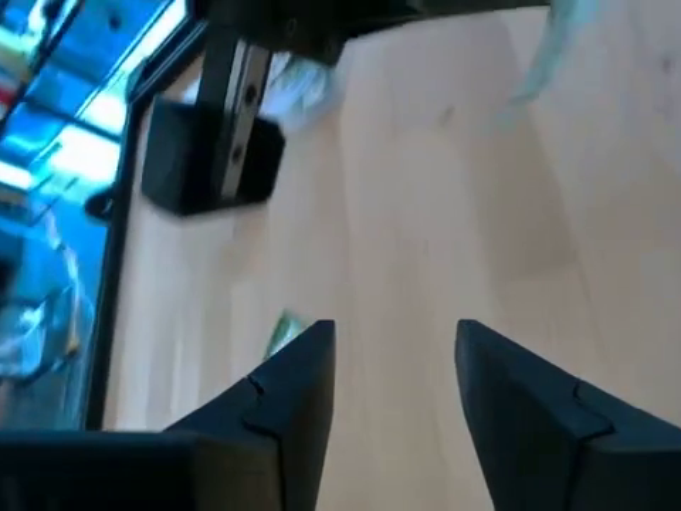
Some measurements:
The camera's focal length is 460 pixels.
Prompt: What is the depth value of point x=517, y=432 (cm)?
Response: 7.4 cm

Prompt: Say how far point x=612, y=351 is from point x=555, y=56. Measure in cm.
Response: 17.2 cm

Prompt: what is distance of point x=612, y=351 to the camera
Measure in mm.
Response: 208 mm

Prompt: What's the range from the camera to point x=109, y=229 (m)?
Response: 0.622 m

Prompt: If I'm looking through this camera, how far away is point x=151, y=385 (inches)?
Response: 18.4 in

